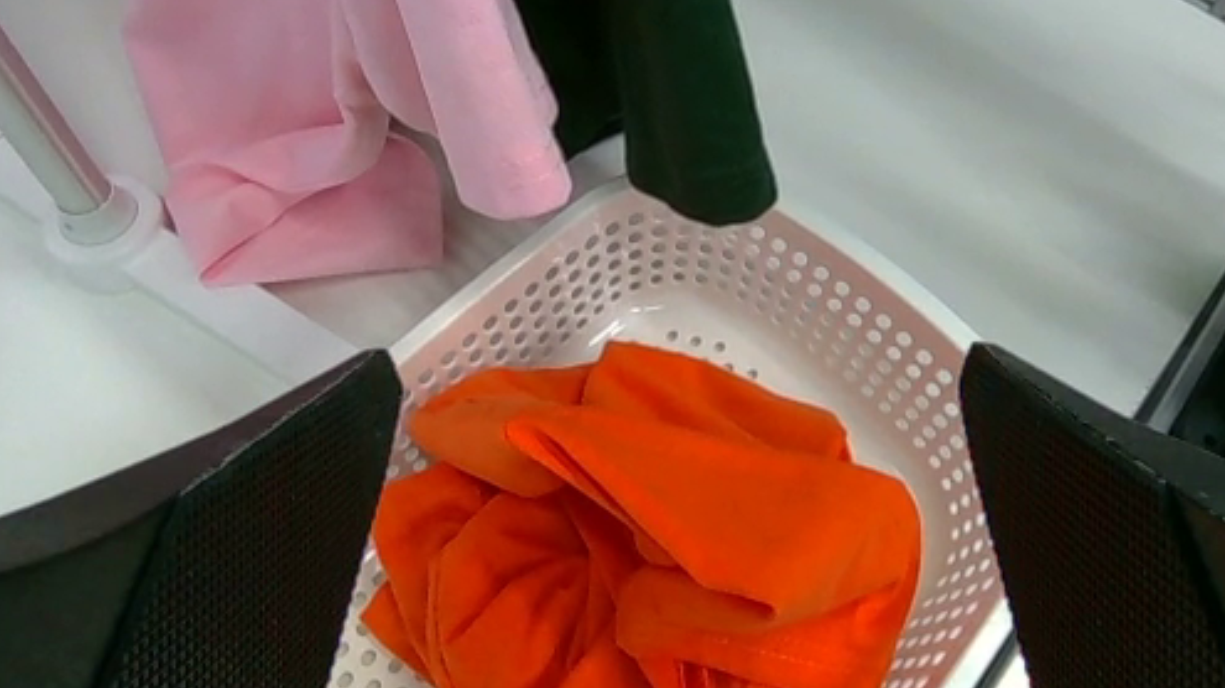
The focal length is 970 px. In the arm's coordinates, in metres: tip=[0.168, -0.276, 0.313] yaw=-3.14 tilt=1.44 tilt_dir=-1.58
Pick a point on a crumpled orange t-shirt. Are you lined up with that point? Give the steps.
Crumpled orange t-shirt: at (654, 590)
Where the gripper would land if lowered straight down: (655, 631)
Error right in the image ≈ 0.000 m
Error up in the image ≈ 0.012 m
Image right, in the arm's axes = (cos(yaw), sin(yaw)) = (cos(-3.14), sin(-3.14)) = (-1.000, -0.002)
Image up, in the arm's axes = (-sin(yaw), cos(yaw)) = (0.002, -1.000)
Move = error right · image right + error up · image up = 0.000 · (-1.000, -0.002) + 0.012 · (0.002, -1.000) = (0.000, -0.012) m
Target = tip + move = (0.168, -0.276) + (0.000, -0.012) = (0.168, -0.288) m
Distance to move = √(0.000² + (-0.012)²) = 0.012 m
Lined up (within 0.02 m)? 0.012 < 0.02, so yes
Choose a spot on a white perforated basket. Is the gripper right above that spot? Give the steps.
White perforated basket: at (877, 318)
Where the gripper would land if lowered straight down: (655, 631)
Error right in the image ≈ 0.097 m
Error up in the image ≈ 0.135 m
Image right, in the arm's axes = (cos(yaw), sin(yaw)) = (cos(-3.14), sin(-3.14)) = (-1.000, -0.002)
Image up, in the arm's axes = (-sin(yaw), cos(yaw)) = (0.002, -1.000)
Move = error right · image right + error up · image up = 0.097 · (-1.000, -0.002) + 0.135 · (0.002, -1.000) = (-0.097, -0.135) m
Target = tip + move = (0.168, -0.276) + (-0.097, -0.135) = (0.071, -0.411) m
Distance to move = √((-0.097)² + (-0.135)²) = 0.166 m
Lined up (within 0.02 m)? 0.166 ≥ 0.02, so no
